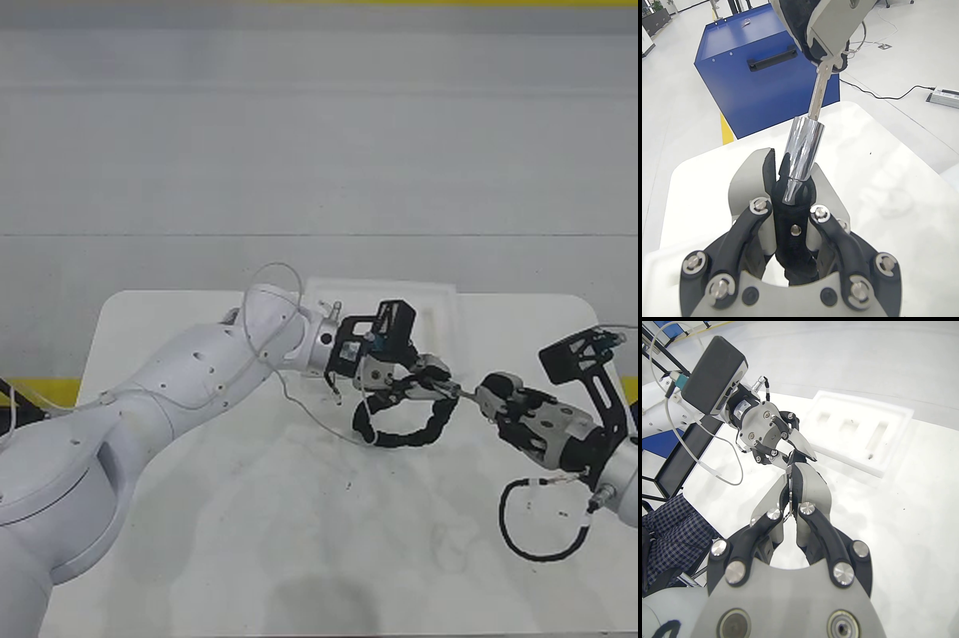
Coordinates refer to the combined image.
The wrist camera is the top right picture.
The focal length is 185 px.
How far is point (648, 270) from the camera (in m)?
0.32
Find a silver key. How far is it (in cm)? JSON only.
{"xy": [820, 89], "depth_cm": 11.4}
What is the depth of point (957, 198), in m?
0.32
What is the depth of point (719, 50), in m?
0.50
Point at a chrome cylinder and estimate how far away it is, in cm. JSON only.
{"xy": [800, 152], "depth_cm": 11.3}
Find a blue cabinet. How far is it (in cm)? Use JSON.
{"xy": [763, 57], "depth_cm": 50.4}
